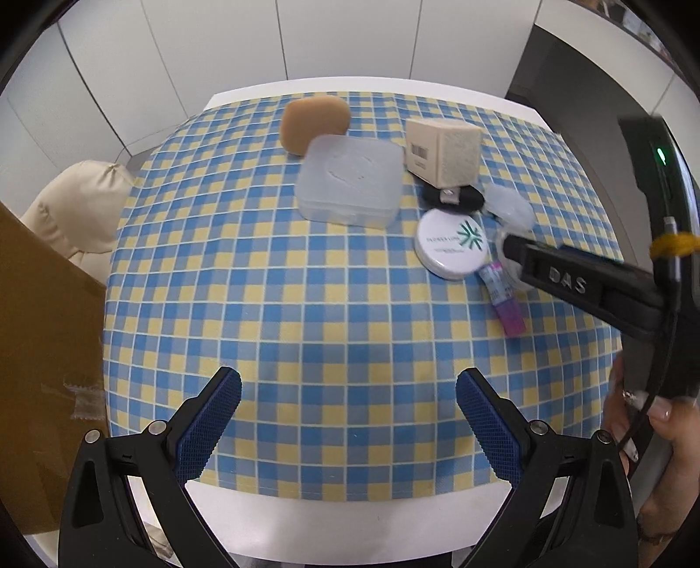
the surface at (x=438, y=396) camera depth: 16 centimeters.
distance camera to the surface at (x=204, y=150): 24 centimeters.
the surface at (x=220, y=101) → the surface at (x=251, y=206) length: 25 centimeters.
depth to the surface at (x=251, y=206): 21 centimeters.
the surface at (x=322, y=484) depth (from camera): 14 centimeters.
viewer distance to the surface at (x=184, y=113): 80 centimeters.
